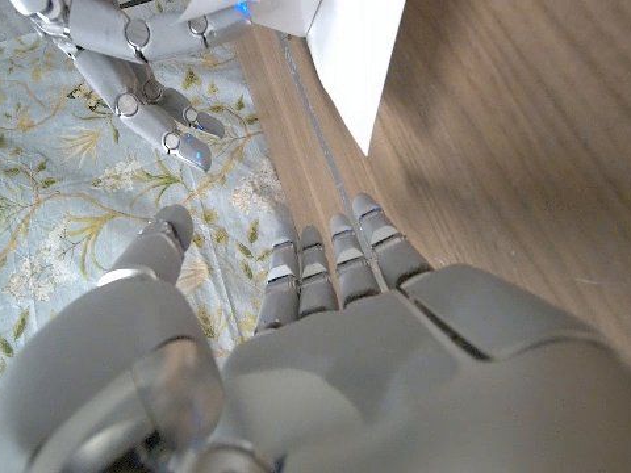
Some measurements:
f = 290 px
Give me the difference in range between the spot at pixel <51, 202> and the spot at pixel <413, 141>, the first being farther. Use cm. Answer in JSON.
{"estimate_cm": 30.0}
How far off is the spot at pixel <366, 384> from whoever took this picture in cm? Answer in JSON.
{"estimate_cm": 5.8}
For this photo, is the spot at pixel <74, 277> or the spot at pixel <404, 272> closer to the camera? Answer in JSON.
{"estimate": "spot at pixel <404, 272>"}
